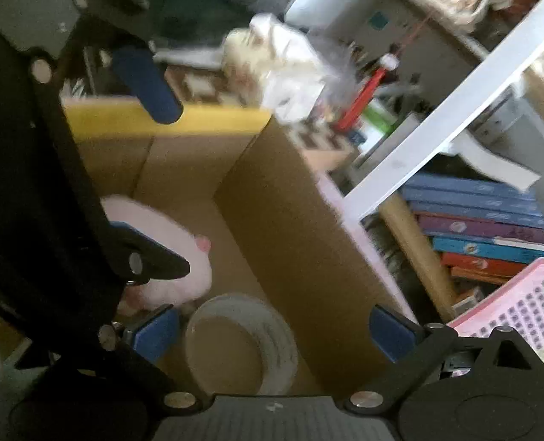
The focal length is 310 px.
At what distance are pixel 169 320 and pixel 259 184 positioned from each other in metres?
0.164

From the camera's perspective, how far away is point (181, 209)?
0.957 ft

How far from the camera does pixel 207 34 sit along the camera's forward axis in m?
0.396

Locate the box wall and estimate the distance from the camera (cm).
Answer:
(295, 246), 24.9 cm

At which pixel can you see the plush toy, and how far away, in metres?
(180,241), 0.208 metres

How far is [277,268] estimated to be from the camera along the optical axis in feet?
0.876

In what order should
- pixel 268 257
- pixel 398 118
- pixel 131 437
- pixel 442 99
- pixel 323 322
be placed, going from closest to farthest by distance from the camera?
pixel 131 437
pixel 323 322
pixel 268 257
pixel 398 118
pixel 442 99

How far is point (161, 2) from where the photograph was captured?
37.0cm

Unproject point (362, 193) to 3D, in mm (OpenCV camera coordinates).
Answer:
(130, -40, 446)

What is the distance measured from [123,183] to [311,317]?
180 millimetres

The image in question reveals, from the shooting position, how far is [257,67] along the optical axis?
1.091 ft

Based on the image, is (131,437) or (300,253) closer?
(131,437)

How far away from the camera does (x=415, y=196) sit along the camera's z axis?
1.543 feet

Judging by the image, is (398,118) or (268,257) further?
(398,118)

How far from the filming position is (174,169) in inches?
9.51

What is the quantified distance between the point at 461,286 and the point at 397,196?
17.8 cm

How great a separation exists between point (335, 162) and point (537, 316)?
376mm

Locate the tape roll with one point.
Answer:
(240, 349)

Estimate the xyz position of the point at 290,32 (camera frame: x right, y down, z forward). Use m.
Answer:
(0.024, -0.242, 0.359)

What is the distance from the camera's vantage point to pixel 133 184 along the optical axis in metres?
0.230
